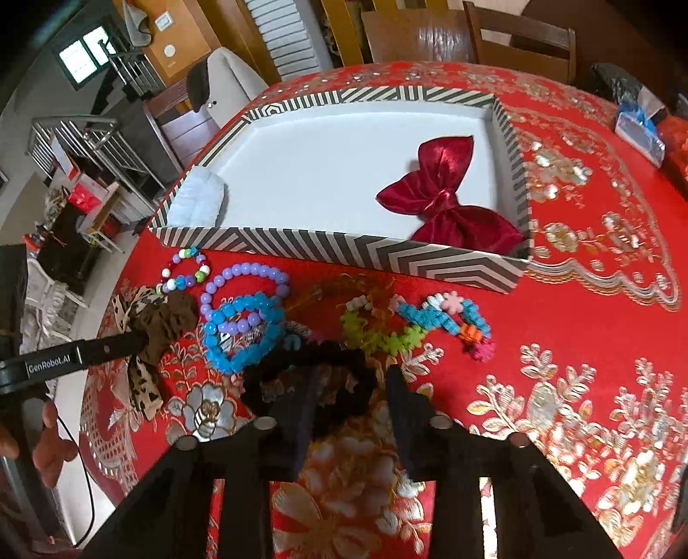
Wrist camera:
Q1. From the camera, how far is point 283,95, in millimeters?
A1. 383

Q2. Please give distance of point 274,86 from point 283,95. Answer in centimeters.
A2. 13.5

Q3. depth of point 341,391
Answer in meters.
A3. 0.135

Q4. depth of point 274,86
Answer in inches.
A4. 17.6

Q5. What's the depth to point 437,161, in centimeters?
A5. 15.6

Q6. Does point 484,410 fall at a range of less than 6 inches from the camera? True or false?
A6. True.

